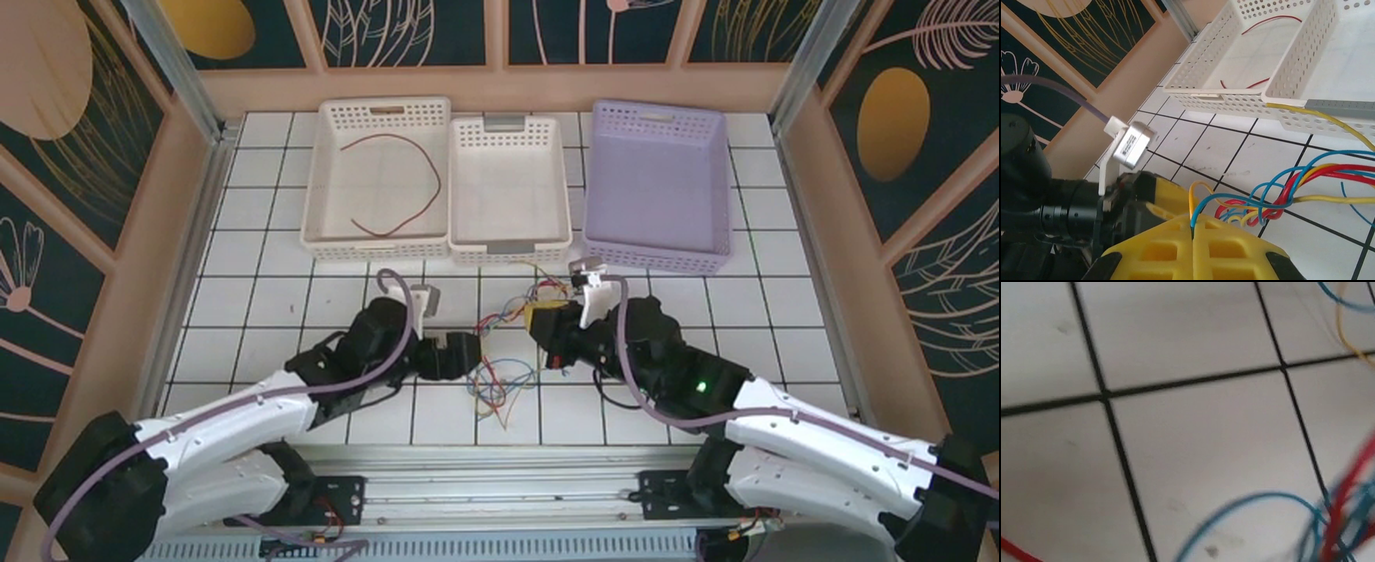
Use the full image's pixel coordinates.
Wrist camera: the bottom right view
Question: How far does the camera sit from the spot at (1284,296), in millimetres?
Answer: 252 mm

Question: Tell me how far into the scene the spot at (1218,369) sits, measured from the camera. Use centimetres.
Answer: 22 cm

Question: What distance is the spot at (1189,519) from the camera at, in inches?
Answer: 7 in

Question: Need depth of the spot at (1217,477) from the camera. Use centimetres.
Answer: 20 cm

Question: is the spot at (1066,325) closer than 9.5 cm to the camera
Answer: Nope

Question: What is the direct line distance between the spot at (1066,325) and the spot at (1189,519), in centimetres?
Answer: 9 cm

